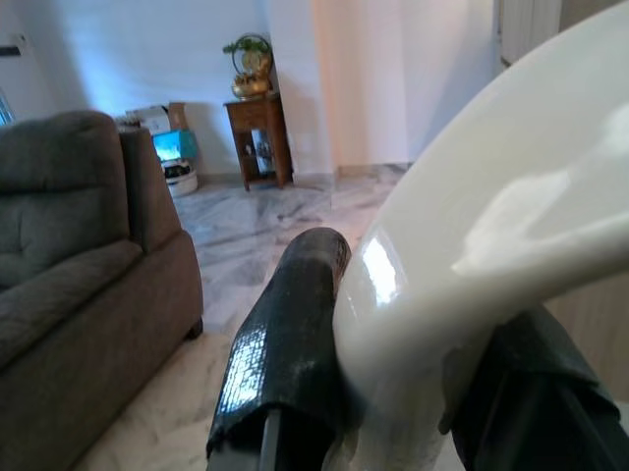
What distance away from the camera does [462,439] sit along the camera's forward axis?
70 mm

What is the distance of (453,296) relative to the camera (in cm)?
5.6

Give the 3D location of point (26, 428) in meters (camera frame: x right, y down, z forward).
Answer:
(-0.646, 0.437, 0.897)

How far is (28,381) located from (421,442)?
1.10m

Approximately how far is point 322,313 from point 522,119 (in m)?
0.04

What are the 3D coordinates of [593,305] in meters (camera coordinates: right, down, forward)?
(0.672, 0.175, 0.961)

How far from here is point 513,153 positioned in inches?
2.25

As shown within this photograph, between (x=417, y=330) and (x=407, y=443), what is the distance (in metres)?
0.02

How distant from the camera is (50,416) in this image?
942mm

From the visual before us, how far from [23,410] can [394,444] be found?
3.656ft

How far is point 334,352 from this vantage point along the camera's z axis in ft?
0.20

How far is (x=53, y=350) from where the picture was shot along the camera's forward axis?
943mm

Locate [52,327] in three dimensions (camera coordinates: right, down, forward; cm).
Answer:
(-62.0, 22.3, 94.3)

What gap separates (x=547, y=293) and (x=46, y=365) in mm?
1136

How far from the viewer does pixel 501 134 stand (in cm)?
6.0

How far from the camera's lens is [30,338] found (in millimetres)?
901

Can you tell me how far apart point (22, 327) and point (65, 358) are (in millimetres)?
129

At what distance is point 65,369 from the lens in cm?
96.7
